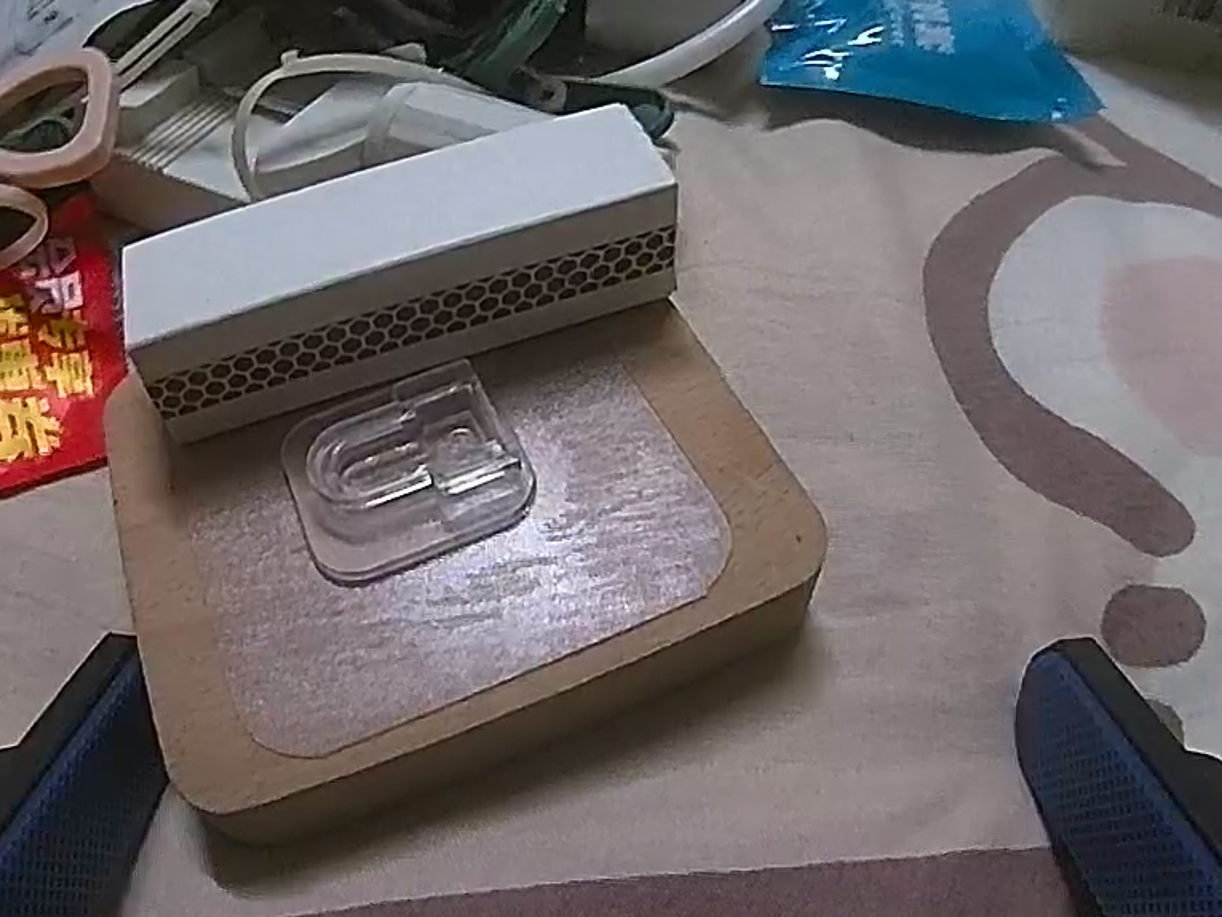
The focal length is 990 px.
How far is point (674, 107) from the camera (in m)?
0.154
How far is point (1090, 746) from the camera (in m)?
0.081
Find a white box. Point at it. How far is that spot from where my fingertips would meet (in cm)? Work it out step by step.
Where the fingertips would meet: at (596, 645), depth ≈ 12.9 cm
White box: at (392, 265), depth ≈ 10.2 cm
Forward = object depth - fingertip depth = 10.2 - 12.9 = -2.7 cm
Right of the fingertips ≈ -2.2 cm
Down from the fingertips ≈ -4.8 cm
Distance = √(forward² + right² + down²) = √((-2.7)² + (-2.2)² + (-4.8)²) = 5.9 cm
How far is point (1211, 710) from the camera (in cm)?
8.9
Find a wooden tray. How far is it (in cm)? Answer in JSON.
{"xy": [535, 705], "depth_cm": 8.8}
